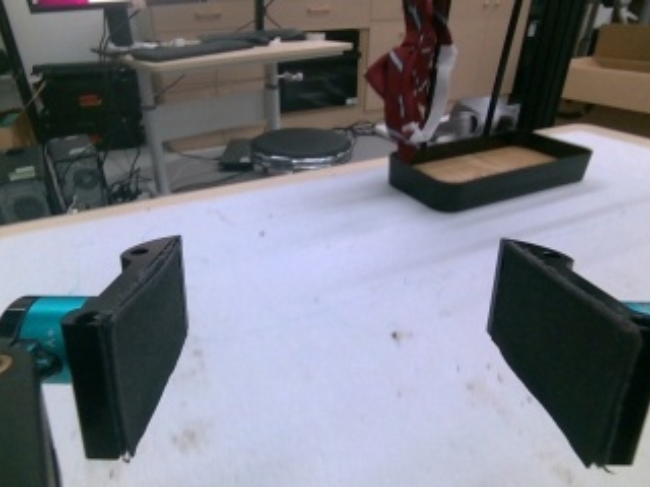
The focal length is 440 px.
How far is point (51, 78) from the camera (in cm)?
236.9
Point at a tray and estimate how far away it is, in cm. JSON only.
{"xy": [514, 175], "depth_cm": 41.2}
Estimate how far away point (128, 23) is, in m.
1.577
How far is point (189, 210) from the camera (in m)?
0.419
